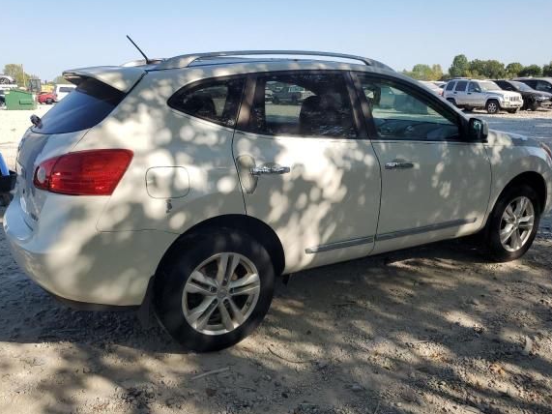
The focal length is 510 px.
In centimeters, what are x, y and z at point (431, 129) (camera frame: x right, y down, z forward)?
(126, -63, 405)

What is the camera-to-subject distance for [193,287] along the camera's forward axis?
9.90 feet

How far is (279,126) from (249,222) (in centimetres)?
67

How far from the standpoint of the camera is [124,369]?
303 cm

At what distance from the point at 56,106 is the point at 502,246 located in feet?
12.5

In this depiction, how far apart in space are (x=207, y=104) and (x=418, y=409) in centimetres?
210

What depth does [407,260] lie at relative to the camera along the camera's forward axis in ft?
15.5

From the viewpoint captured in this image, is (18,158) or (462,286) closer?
(18,158)

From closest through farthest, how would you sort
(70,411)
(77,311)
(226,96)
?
(70,411) < (226,96) < (77,311)

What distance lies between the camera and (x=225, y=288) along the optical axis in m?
3.14

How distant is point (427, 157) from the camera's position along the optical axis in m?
3.85

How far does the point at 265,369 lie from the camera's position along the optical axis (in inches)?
119

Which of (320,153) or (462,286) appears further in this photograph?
(462,286)

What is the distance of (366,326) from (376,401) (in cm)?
86

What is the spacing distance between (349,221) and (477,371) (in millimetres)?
1233

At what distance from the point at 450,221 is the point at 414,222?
1.40 feet

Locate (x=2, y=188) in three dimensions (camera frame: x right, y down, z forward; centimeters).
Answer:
(-331, -23, 620)

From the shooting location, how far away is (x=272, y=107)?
3.29 m

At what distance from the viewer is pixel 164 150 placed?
2.86 metres

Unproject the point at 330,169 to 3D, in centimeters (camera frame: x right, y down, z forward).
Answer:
(36, -25, 336)

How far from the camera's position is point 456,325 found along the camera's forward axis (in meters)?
3.52

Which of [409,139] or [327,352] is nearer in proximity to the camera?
[327,352]

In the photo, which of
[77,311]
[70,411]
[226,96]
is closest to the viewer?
[70,411]
